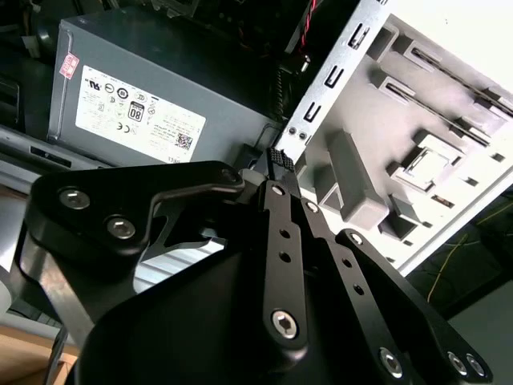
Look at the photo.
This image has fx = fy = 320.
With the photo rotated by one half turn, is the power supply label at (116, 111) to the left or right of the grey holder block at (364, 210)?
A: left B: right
B: right
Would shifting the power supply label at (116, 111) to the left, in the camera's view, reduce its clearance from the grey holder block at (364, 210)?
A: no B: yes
A: no
